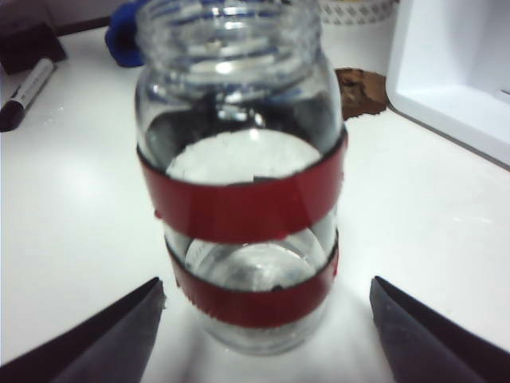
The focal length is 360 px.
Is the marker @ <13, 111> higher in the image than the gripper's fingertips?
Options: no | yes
yes
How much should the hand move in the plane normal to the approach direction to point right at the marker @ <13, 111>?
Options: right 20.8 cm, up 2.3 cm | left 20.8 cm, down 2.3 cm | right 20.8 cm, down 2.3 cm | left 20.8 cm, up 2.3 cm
left 20.8 cm, down 2.3 cm
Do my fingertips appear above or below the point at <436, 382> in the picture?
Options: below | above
above
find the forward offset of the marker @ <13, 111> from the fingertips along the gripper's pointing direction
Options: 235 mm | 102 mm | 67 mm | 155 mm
235 mm
